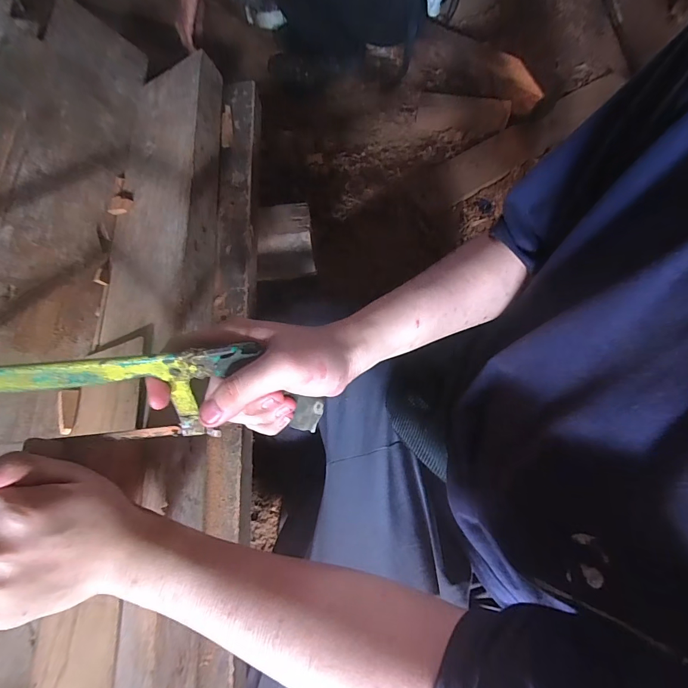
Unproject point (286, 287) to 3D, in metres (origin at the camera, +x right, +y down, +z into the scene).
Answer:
(-0.113, -0.111, 0.731)

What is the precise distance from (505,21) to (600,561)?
1.386 meters

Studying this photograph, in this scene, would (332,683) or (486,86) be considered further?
(486,86)

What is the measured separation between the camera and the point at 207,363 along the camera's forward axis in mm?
254

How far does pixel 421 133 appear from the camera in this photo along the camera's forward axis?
99.4 cm

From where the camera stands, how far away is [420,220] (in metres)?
0.871

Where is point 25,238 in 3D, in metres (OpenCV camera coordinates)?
(-0.387, -0.129, 0.451)

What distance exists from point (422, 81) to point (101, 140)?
86.6 centimetres

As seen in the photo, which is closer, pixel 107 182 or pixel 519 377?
pixel 519 377

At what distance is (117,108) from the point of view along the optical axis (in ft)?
2.024

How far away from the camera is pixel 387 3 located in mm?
898

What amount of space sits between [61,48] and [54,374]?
651 mm

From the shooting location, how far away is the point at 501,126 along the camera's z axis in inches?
36.95

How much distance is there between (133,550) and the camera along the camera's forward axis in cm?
26.9

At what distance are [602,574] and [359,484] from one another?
0.843ft

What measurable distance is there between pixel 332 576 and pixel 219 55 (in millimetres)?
1367

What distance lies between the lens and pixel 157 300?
1.458ft

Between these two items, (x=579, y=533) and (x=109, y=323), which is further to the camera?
(x=109, y=323)

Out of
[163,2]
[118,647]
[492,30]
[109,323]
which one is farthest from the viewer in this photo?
[163,2]

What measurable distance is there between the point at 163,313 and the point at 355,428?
274 mm

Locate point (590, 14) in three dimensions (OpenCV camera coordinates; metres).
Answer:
(0.711, -0.951, 1.071)

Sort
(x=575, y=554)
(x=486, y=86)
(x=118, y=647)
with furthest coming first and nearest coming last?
(x=486, y=86) > (x=118, y=647) > (x=575, y=554)

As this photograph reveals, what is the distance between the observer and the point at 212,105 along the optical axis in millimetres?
597
